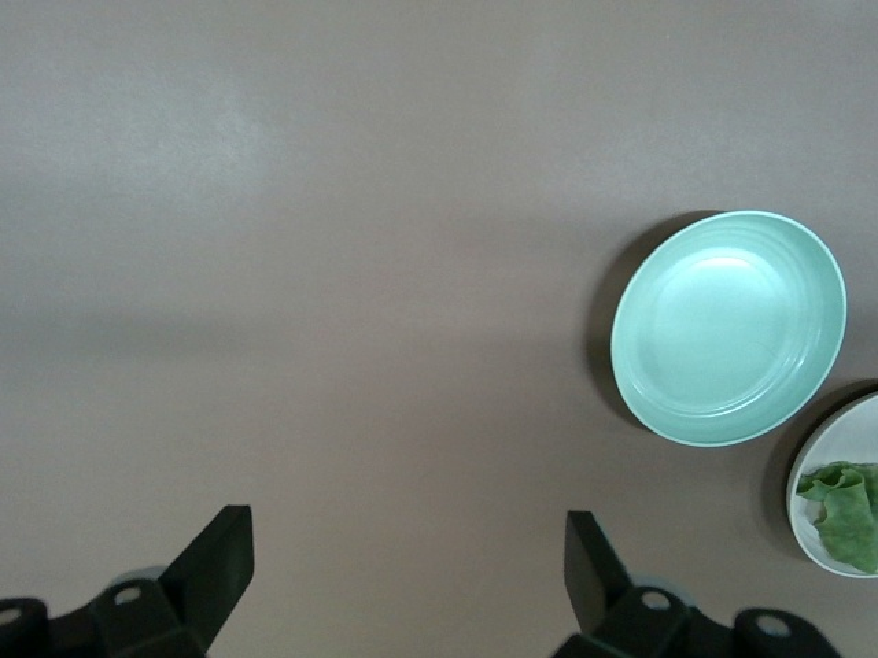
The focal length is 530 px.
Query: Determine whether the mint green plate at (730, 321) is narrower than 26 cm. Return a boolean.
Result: true
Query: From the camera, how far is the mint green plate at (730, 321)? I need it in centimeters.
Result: It's 44.7 cm away.
